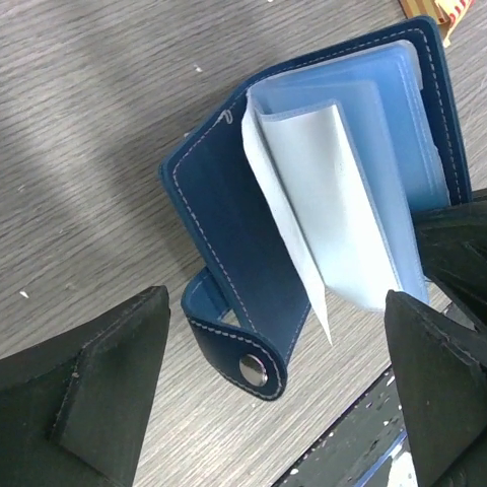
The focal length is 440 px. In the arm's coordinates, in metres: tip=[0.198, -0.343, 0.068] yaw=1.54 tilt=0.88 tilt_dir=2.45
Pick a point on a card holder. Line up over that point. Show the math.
Card holder: pixel (249, 283)
Going straight down, the gripper lands at: (255, 290)
Offset right in the picture: about -0.002 m
Offset up in the picture: about 0.003 m
Picture right, in the arm's axes = (cos(yaw), sin(yaw)) = (cos(1.54), sin(1.54)) = (0.031, 1.000)
Picture up, in the arm's axes = (-sin(yaw), cos(yaw)) = (-1.000, 0.031)
Move = offset right * picture right + offset up * picture up = -0.002 * (0.031, 1.000) + 0.003 * (-1.000, 0.031) = (-0.003, -0.002) m
New position = tip + move = (0.198, -0.343) + (-0.003, -0.002) = (0.195, -0.345) m
Distance to move = sqrt((-0.003)^2 + (-0.002)^2) = 0.004 m
Lined up already (within 0.02 m)? 0.004 < 0.02, so yes
